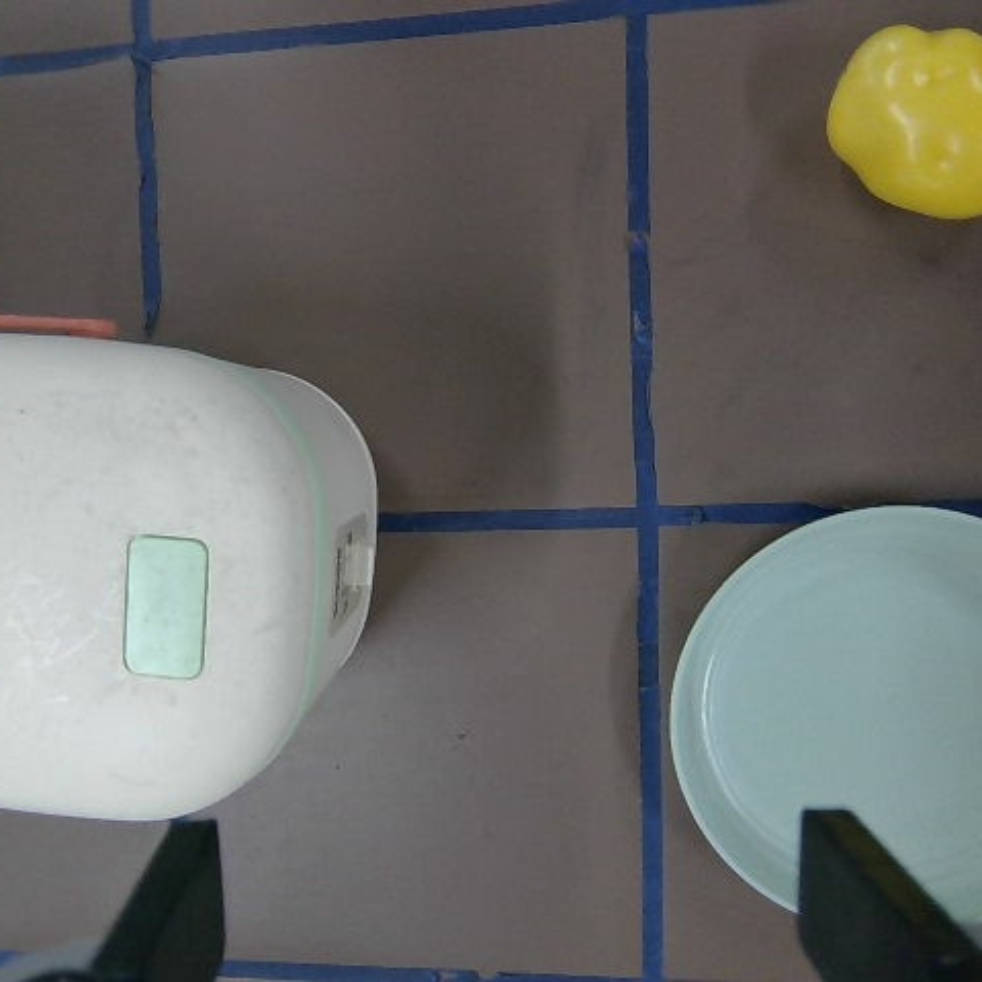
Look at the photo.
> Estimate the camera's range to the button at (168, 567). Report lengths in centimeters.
29.9
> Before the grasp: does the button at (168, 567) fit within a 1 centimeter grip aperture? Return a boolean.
false
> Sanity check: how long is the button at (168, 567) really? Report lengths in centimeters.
4.5
